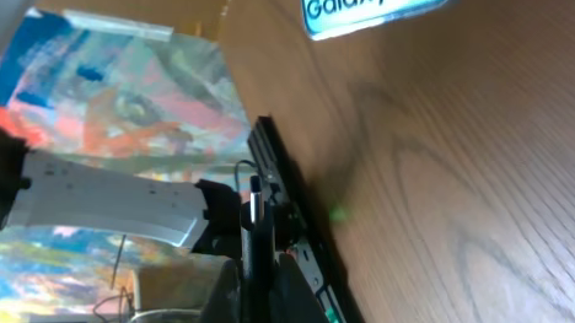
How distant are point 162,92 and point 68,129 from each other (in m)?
0.27

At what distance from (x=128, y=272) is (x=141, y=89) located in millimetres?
961

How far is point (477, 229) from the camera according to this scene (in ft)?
1.15

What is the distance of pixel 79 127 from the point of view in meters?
0.99

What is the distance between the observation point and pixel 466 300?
0.36m

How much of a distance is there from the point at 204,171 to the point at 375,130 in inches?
35.50

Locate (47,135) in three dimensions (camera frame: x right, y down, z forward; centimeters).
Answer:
(-62.6, -6.6, 97.6)

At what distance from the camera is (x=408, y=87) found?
416 mm

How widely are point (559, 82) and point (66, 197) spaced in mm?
421

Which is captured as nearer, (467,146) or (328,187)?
(467,146)

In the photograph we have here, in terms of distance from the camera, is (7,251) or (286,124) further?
(7,251)

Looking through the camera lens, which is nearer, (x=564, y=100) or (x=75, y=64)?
(x=564, y=100)

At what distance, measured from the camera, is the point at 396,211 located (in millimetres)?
427

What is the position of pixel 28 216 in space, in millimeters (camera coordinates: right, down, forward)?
(-237, 51, 344)

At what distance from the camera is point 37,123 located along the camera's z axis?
0.94 m

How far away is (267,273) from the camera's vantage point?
0.285ft

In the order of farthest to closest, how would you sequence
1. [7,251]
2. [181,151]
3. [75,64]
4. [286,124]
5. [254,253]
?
[7,251], [181,151], [75,64], [286,124], [254,253]

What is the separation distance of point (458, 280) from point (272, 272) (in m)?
0.32

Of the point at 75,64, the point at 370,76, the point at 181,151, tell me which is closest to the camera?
the point at 370,76

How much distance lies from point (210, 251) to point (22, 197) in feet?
0.70

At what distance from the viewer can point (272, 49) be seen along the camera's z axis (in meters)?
0.67

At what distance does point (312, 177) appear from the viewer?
559 mm

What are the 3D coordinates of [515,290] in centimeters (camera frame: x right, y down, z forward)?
(17.0, 9.7, 32.1)
